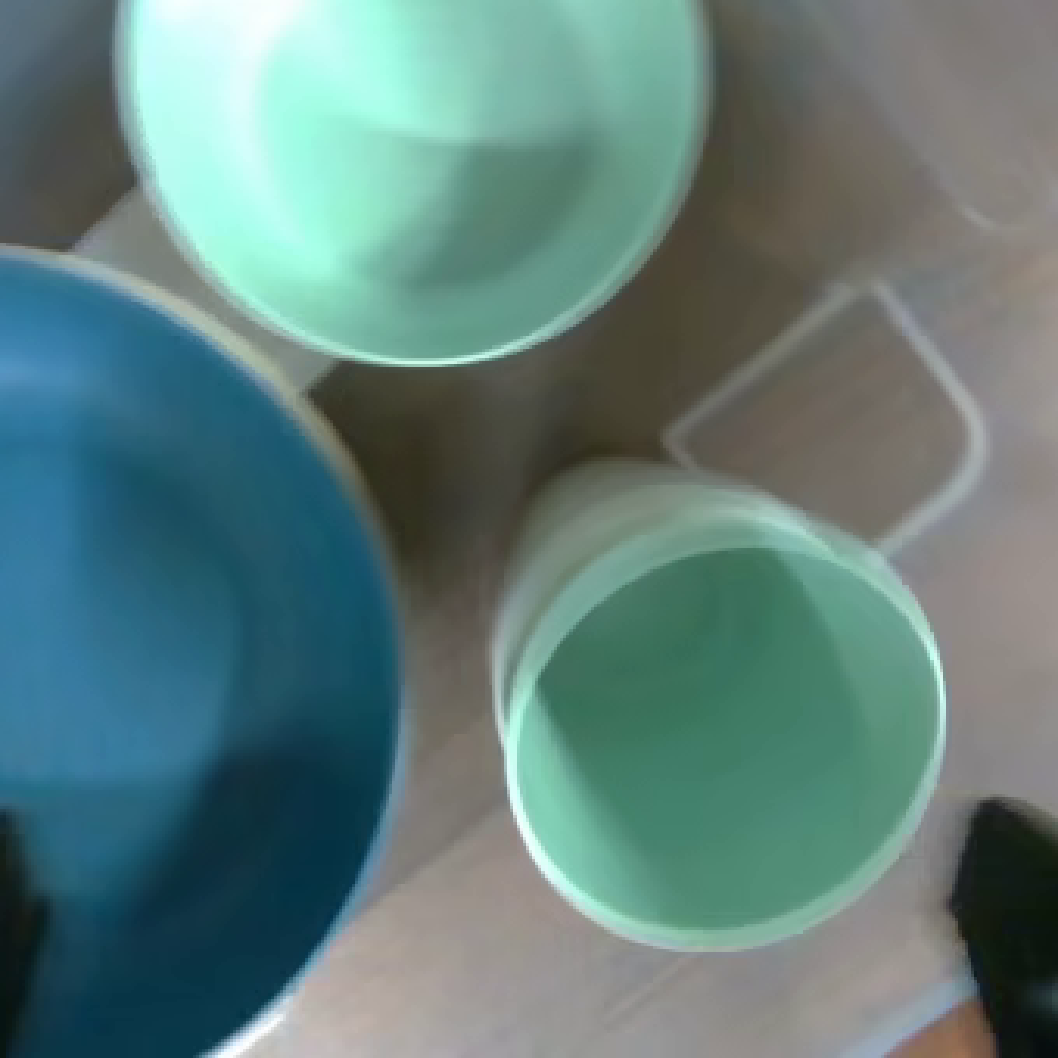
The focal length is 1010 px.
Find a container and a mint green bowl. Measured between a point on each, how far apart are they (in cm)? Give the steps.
Container: pixel (997, 325), depth: about 29.0 cm
Mint green bowl: pixel (418, 104), depth: about 25.4 cm
Gap across the image: about 17.1 cm
Depth gap = 29.0 - 25.4 = 3.6 cm
Straight-line distance = sqrt(gap across the image^2 + depth gap^2) = sqrt(17.1^2 + 3.6^2) = 17.5 cm
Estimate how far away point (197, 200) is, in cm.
22.5
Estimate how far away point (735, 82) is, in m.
0.28
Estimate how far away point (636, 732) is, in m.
0.25
